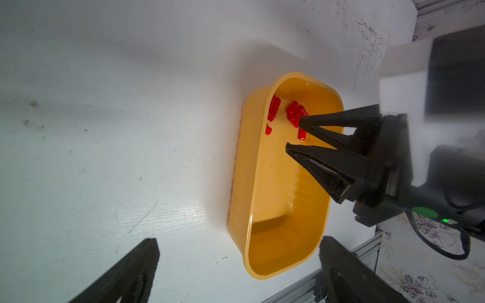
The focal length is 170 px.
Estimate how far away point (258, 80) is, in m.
0.244
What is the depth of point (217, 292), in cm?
26.4
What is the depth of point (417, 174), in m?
0.122
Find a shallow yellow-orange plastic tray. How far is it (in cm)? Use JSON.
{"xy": [280, 202], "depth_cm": 30.3}
